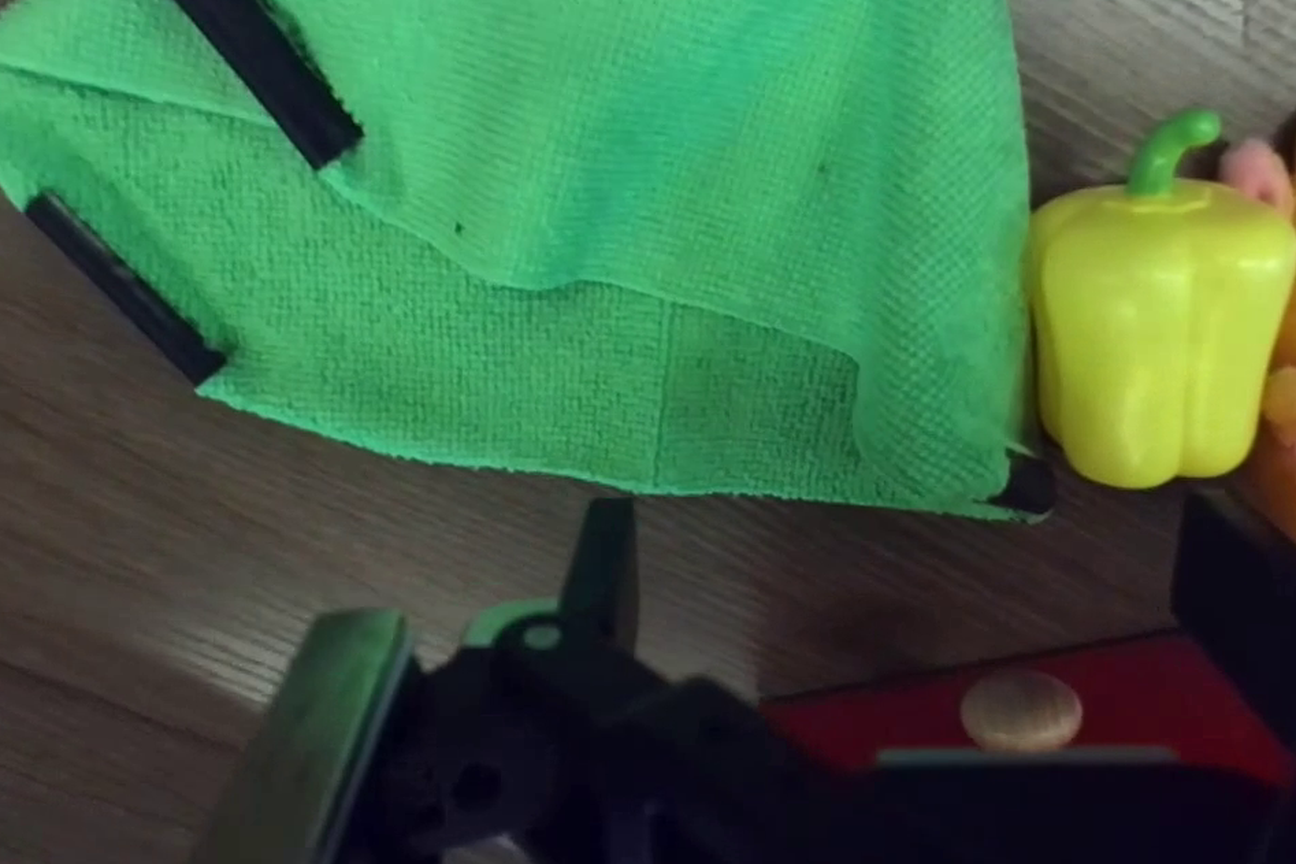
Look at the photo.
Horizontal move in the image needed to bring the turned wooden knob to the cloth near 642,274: left.
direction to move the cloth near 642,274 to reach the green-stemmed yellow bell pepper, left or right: right
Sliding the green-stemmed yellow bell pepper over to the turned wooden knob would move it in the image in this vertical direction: down.
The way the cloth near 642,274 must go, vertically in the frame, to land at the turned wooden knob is down.
